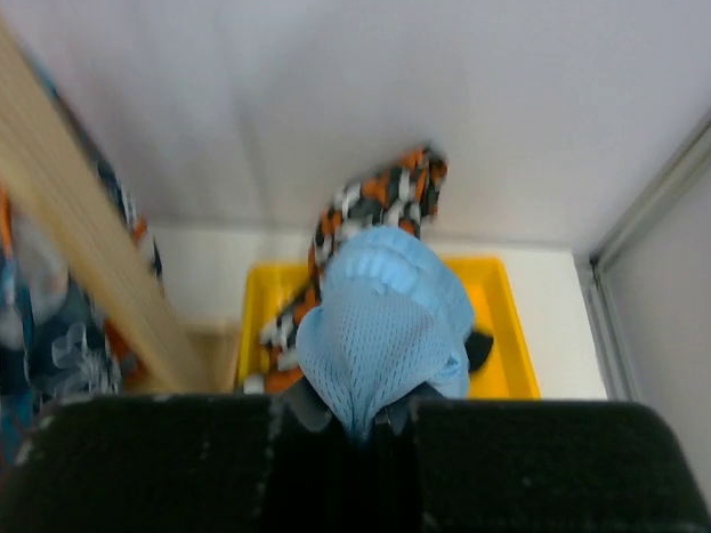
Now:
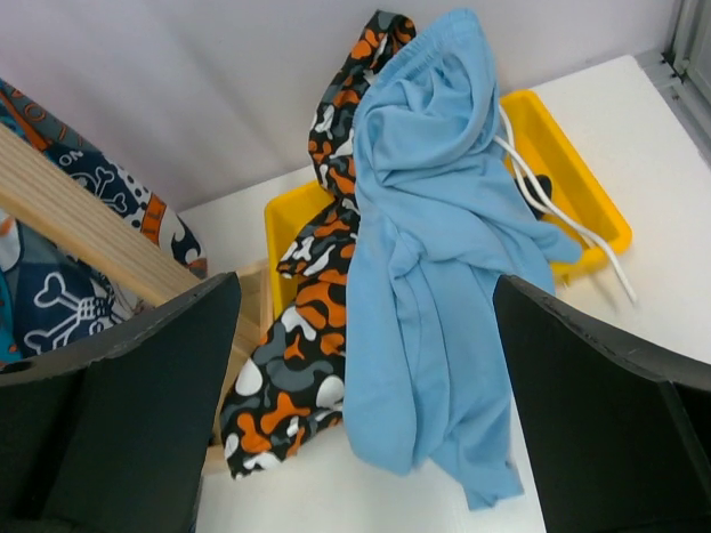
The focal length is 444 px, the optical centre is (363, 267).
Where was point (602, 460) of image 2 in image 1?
on the gripper
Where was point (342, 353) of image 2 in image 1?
hidden
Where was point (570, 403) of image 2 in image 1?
on the gripper
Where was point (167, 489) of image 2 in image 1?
on the gripper
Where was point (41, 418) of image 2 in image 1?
on the gripper
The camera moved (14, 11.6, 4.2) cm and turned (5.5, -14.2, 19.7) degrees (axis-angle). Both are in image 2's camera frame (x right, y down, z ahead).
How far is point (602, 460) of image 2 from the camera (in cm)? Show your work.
In image 1: it moves with the camera, so can't triangulate
Depth ≈ 8.8 cm
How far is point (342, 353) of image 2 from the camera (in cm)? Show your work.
In image 1: hidden, so can't triangulate
Depth ≈ 43.8 cm
